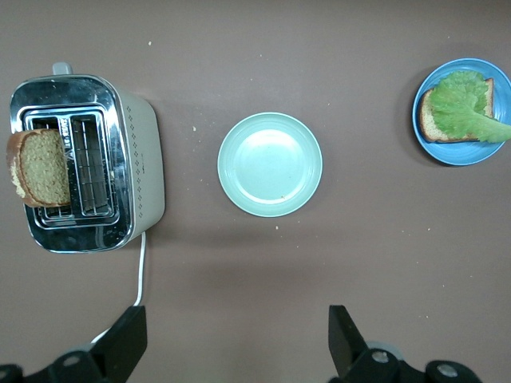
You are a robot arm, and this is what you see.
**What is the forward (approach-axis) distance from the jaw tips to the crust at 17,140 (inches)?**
8.8 in

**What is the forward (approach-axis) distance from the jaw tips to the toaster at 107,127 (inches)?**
10.5 in

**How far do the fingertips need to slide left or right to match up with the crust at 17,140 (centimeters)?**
left: 28.7 cm

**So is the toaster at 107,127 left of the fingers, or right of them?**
left

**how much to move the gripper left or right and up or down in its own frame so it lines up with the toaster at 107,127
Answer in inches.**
left: 7.7 in, then up: 5.2 in

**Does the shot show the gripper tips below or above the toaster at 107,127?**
below

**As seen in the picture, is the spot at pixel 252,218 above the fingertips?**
yes

